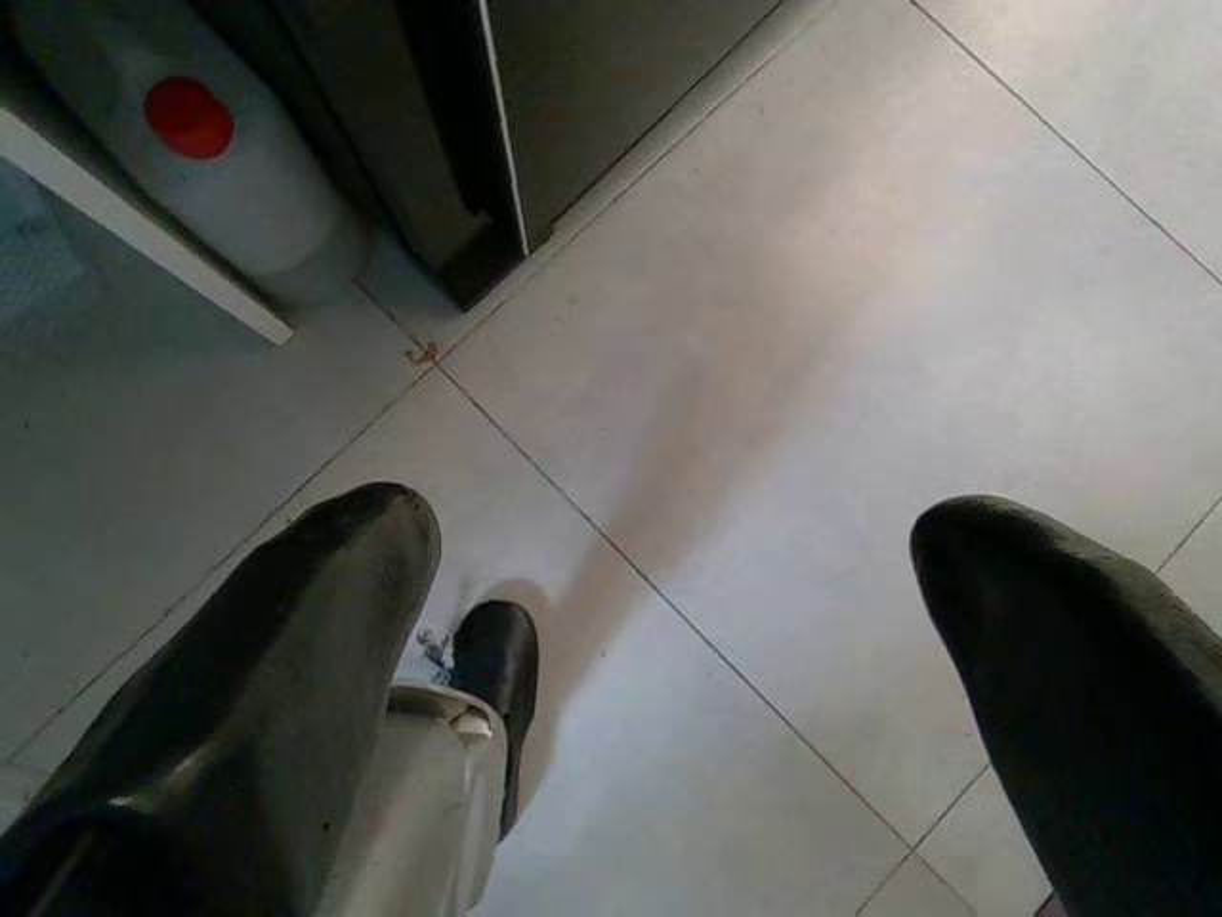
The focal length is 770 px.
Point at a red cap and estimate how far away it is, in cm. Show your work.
Position in the image: (212, 142)
Edge pixels: (164, 142), (213, 94)
Apparent span = sqrt((213 - 164)^2 + (142 - 94)^2) = 69 px
Actual span: about 4.3 cm
Distance from the camera = focal length * actual span / apparent span = 770 * 4.3 / 69 = 48.0 cm
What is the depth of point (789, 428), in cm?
69.1
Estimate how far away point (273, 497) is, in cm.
66.5
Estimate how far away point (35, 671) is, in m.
0.638
